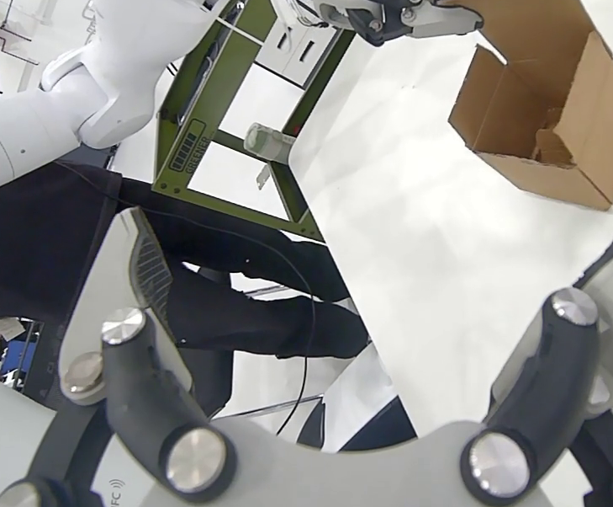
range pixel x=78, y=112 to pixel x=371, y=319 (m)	0.400
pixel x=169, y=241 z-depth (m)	0.918
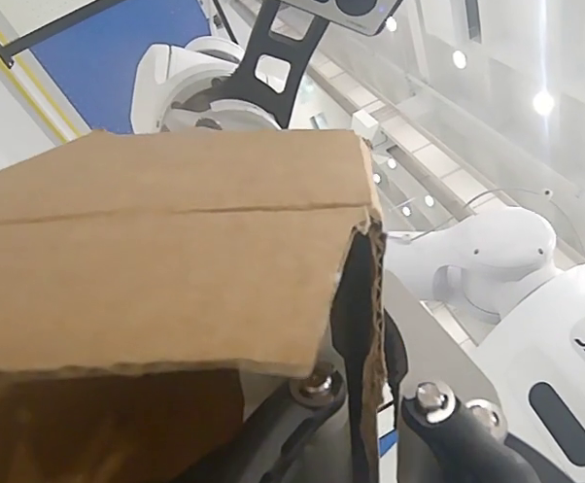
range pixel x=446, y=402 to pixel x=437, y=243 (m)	0.488
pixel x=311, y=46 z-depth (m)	0.261
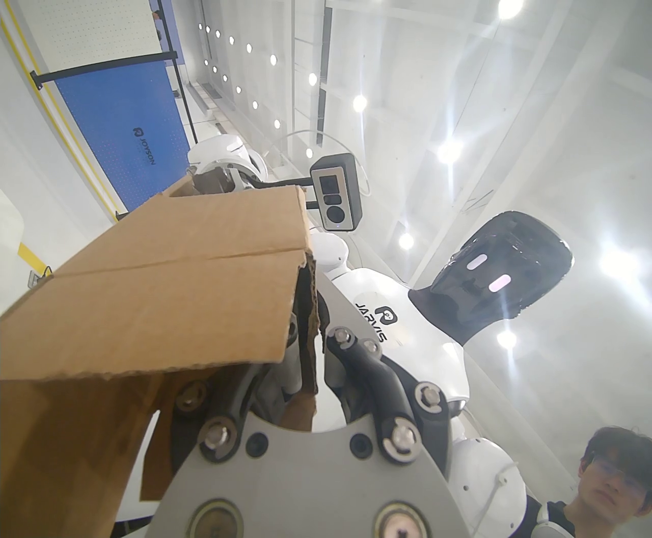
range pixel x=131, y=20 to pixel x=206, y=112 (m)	5.469
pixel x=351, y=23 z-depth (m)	3.750
